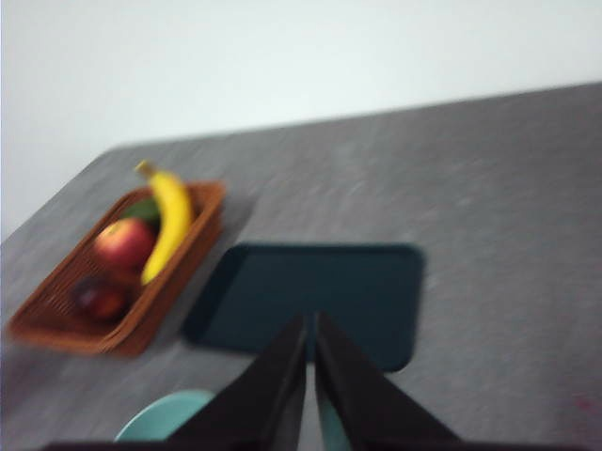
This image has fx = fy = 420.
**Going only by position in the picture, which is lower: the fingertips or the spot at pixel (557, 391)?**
the spot at pixel (557, 391)

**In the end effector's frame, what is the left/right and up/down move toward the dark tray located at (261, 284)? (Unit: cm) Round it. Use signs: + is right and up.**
-6, -19

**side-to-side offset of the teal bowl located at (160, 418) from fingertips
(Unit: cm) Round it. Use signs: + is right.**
-13

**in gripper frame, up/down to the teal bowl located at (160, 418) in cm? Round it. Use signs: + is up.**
-22

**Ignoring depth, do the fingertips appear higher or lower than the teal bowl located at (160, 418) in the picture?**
higher

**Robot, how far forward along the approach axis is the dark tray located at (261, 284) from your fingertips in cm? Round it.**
35

